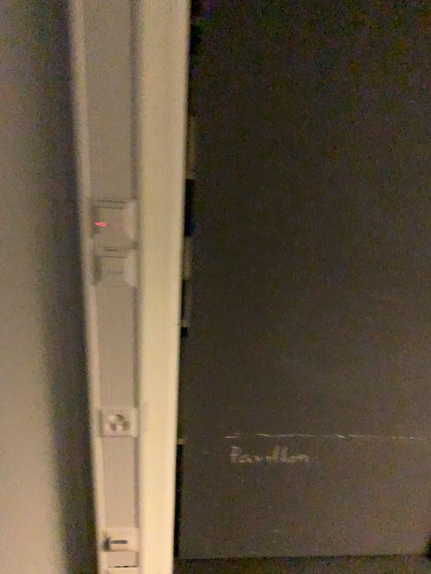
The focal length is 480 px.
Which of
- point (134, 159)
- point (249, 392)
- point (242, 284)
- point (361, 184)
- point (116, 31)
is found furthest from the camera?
point (249, 392)

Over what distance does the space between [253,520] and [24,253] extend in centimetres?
111

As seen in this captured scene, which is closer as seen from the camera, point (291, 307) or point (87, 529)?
point (291, 307)

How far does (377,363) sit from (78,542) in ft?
3.35

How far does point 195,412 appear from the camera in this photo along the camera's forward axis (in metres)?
1.35

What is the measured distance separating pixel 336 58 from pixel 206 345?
747mm

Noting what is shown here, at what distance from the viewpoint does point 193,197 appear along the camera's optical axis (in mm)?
1083

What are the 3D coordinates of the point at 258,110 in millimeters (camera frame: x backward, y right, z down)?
(-1044, 95, -373)

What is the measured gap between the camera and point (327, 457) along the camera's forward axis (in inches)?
57.7

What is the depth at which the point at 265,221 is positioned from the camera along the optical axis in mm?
1146

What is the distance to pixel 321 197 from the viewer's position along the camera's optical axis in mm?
1129

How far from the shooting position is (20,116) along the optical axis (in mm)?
953

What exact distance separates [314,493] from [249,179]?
103 centimetres

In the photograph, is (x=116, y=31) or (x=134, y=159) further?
(x=134, y=159)

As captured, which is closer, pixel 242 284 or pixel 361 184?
pixel 361 184

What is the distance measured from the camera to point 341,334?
1294 mm

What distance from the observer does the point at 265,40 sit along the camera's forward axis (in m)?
0.99

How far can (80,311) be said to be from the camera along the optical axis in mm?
1088

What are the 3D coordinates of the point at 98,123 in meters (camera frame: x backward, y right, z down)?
(-0.90, -0.22, -0.30)

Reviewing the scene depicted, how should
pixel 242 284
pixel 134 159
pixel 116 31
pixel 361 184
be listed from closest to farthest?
pixel 116 31
pixel 134 159
pixel 361 184
pixel 242 284

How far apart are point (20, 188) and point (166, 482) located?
91 centimetres

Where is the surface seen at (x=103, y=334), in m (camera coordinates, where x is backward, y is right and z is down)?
(-1.07, -0.25, 0.12)

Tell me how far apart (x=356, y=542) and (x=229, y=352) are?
0.89m
